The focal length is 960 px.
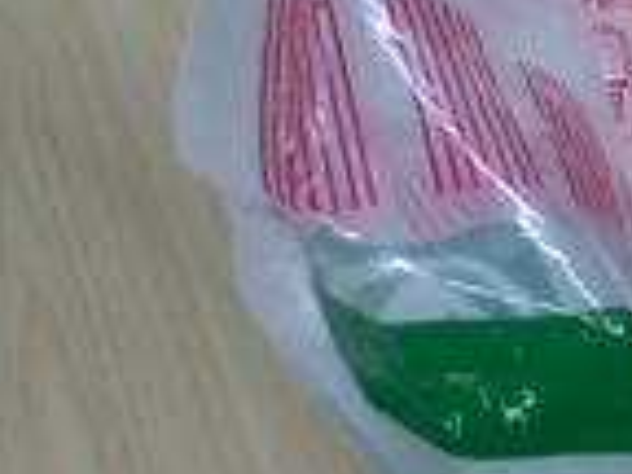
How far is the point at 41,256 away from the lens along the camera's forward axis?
0.960 ft

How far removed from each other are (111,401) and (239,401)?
1.22 inches

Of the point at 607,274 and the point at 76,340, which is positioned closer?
the point at 607,274

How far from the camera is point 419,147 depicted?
0.262 ft

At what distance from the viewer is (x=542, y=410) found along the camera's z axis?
70 mm

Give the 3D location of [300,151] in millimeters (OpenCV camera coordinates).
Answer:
(-1, -7, 81)

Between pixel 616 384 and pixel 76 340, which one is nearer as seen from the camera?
pixel 616 384

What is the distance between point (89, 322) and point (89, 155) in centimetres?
6.5

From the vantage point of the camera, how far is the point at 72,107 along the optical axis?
33.4cm

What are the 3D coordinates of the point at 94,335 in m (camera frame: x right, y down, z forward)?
(-0.056, 0.027, 0.274)

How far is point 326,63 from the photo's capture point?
0.083m

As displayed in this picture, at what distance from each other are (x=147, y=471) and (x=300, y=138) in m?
0.182

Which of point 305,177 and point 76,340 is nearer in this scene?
point 305,177

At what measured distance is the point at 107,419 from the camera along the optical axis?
257 mm

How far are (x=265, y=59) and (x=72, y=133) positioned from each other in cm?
25.1

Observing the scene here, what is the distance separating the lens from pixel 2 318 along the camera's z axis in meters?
0.279

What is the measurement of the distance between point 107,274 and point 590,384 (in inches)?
9.07

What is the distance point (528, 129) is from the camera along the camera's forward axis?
8.3cm

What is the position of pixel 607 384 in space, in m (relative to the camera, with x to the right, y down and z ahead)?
(0.022, 0.011, 0.071)

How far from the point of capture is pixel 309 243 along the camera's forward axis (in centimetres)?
7.9
